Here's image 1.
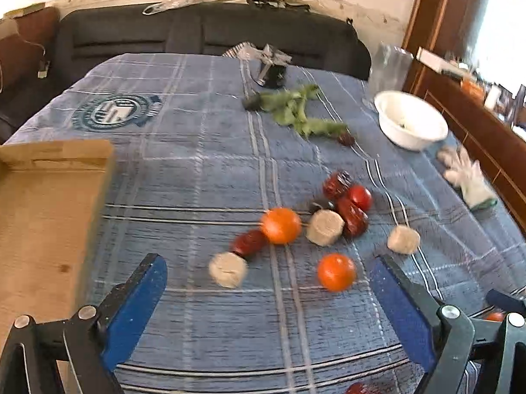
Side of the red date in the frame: right.
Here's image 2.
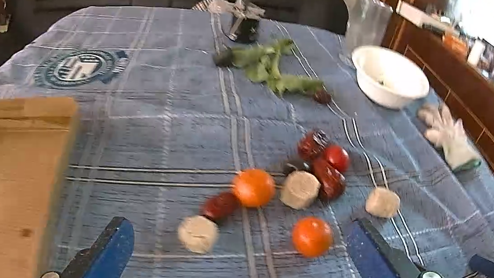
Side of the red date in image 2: right.
